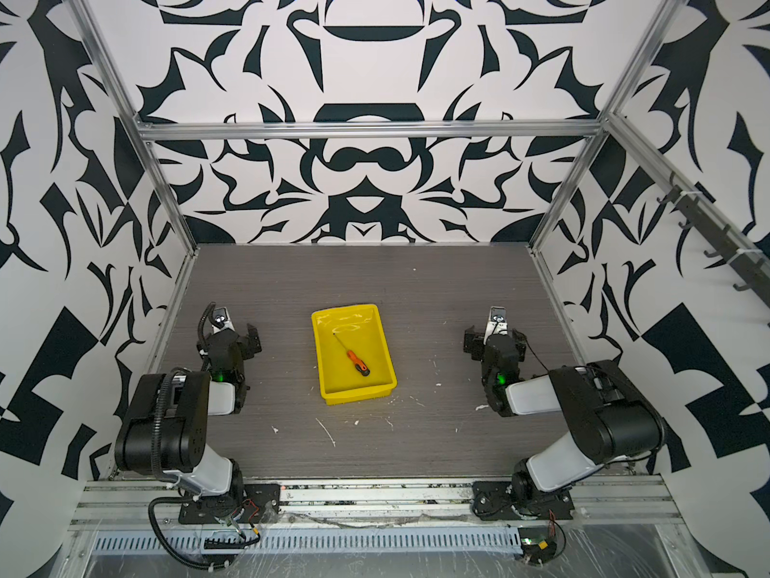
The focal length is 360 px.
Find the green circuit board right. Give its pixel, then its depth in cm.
(538, 546), 71.3 cm
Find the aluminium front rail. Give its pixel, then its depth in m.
(644, 502), 0.765 m
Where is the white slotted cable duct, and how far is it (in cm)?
(473, 540), 71.6 cm
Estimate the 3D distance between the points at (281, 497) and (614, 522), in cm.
67.4
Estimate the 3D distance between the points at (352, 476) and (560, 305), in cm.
82.1
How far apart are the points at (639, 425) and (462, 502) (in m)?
0.43
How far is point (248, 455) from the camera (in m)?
0.83
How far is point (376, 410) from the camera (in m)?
0.89
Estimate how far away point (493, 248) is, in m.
1.25
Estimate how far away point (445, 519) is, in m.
0.74
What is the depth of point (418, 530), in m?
0.73
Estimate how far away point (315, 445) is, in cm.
83.3
